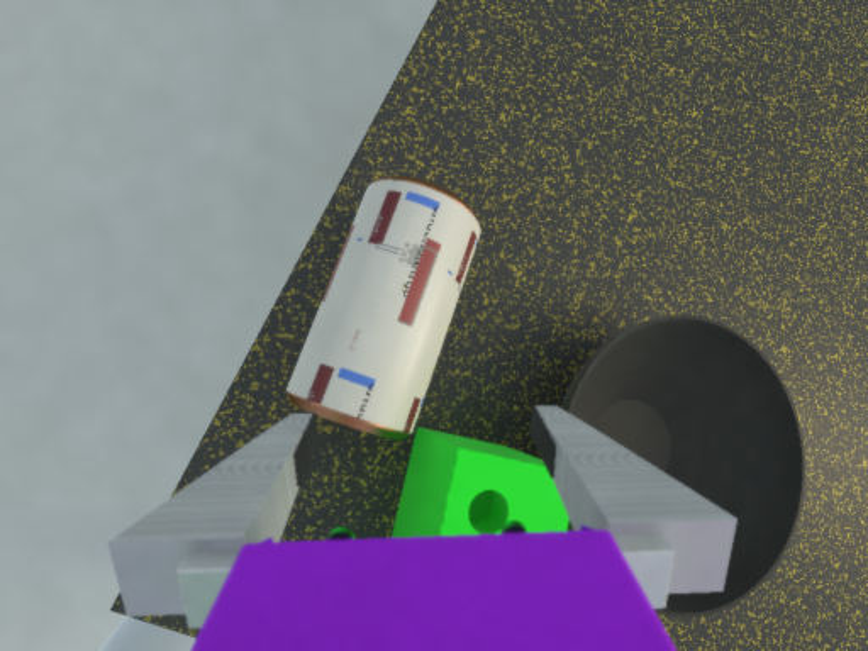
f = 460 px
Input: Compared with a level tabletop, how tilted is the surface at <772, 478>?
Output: 61°.
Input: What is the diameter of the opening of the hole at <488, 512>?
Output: 1.9 centimetres.
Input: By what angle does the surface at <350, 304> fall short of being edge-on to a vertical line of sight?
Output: 52°.
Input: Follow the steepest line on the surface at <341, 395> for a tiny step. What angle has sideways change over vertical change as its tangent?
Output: 74°.
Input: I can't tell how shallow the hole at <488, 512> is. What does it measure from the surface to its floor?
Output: 1.8 centimetres.
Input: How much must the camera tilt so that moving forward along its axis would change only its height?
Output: 16°.
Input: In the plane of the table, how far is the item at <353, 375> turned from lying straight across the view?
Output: 70°.
